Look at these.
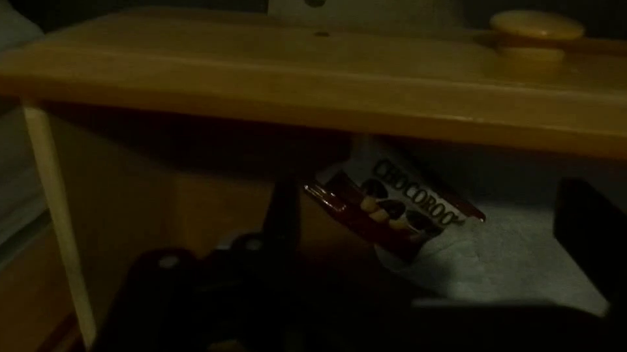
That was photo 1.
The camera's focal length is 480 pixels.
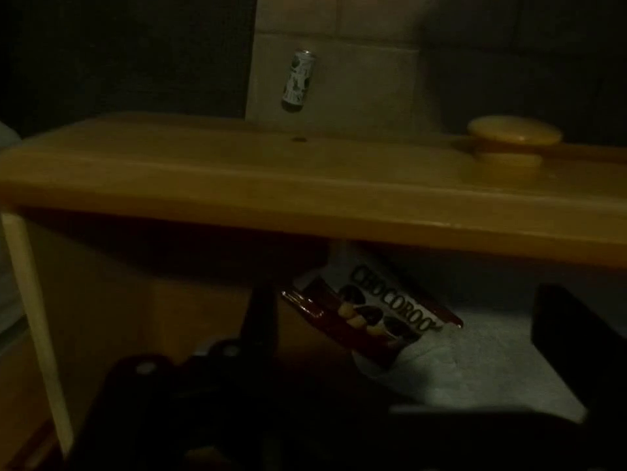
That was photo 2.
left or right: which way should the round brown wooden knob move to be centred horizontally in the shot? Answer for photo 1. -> left
